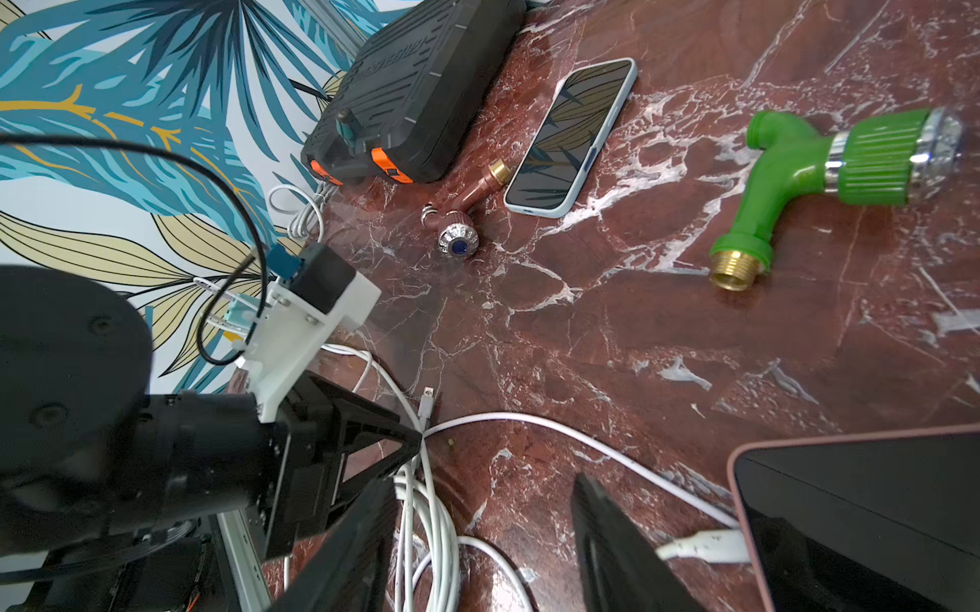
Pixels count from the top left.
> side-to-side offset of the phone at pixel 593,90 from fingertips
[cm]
10.0 centimetres to the right
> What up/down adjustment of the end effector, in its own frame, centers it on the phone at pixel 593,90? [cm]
10.8 centimetres up
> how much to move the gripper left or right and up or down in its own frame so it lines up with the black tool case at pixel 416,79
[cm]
8.1 centimetres to the left and 12.5 centimetres up
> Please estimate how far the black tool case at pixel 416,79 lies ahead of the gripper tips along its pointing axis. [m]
~0.411 metres
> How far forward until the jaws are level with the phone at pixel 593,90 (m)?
~0.301 metres
